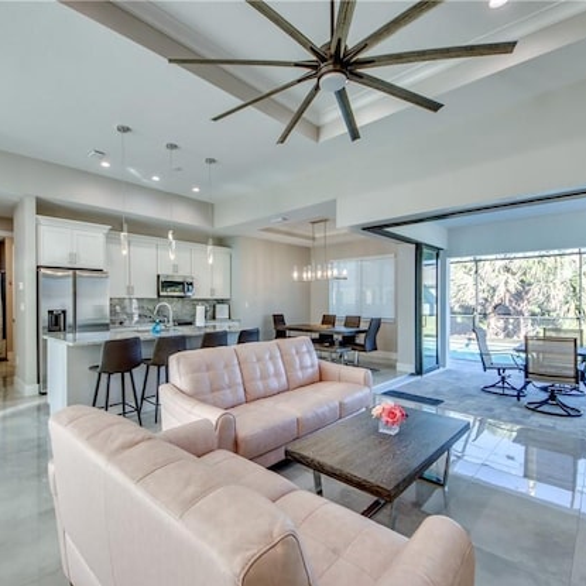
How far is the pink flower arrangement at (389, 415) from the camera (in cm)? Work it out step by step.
Edge pixels: (371, 413), (406, 413)
Actual size ≈ 23.3 cm
Size in pixels = 406 − 371 = 35 px
Focal length ≈ 350 px
Distance = focal length × actual size / size in pixels = 350 × 23.3 / 35 = 233.0 cm
